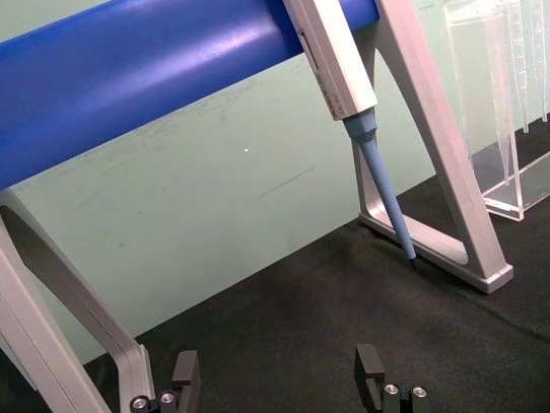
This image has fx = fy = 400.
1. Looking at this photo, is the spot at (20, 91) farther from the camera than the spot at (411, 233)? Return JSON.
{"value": false}
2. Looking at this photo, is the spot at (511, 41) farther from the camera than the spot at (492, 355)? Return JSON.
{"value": true}
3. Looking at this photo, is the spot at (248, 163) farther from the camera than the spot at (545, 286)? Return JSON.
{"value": true}
